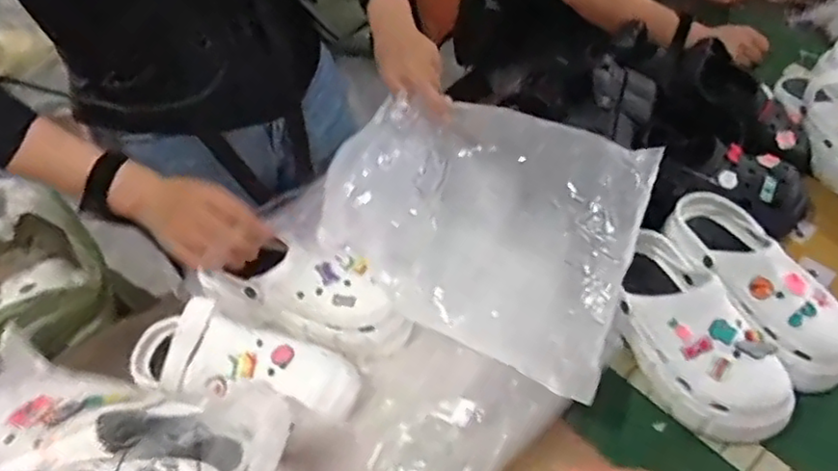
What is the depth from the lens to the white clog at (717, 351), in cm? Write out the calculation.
Opposite edges: (637, 243), (790, 421)
Physical size parallel to the image plane ≈ 25.3 cm
Size in the image = √((790 − 637)² + (421 − 243)²) = 235 px
Focal length ≈ 650 px
Depth = focal length × physical size / size in the image = 650 × 25.3 / 235 = 70.0 cm
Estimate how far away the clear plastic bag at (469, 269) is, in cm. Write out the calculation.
Opposite edges: (322, 195), (624, 278)
Physical size parallel to the image plane ≈ 33.2 cm
Size in the image = √((624 − 322)² + (278 − 195)²) = 313 px
Depth = focal length × physical size / size in the image = 650 × 33.2 / 313 = 68.9 cm
